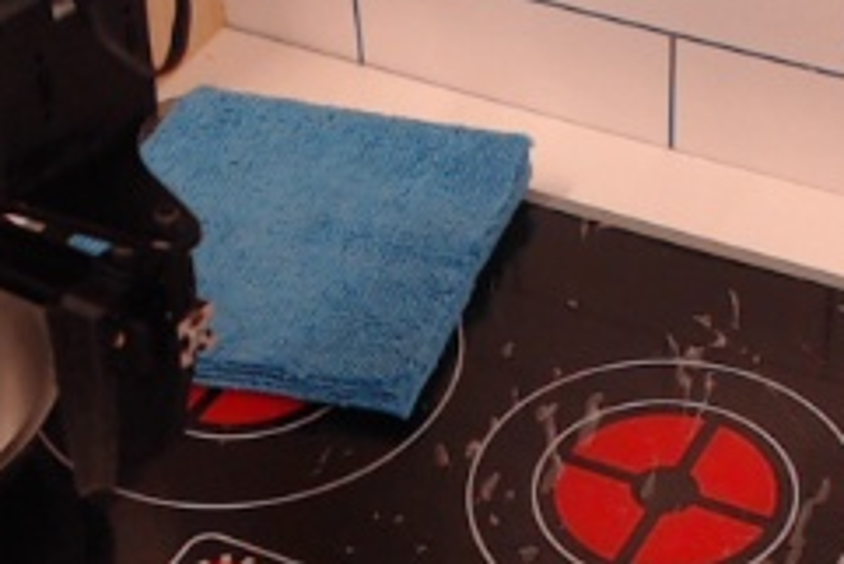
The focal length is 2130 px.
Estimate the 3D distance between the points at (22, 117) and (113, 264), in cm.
3.2
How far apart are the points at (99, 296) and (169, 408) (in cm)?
4.3
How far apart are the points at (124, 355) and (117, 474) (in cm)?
3.0
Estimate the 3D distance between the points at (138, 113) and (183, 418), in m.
0.062
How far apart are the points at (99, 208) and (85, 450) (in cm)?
5.2
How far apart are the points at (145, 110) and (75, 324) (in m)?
0.052
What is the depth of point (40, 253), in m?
0.420
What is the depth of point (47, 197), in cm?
40.2
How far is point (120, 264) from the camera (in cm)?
40.5
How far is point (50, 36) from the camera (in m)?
0.398
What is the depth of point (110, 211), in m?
0.399
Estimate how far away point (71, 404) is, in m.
0.419
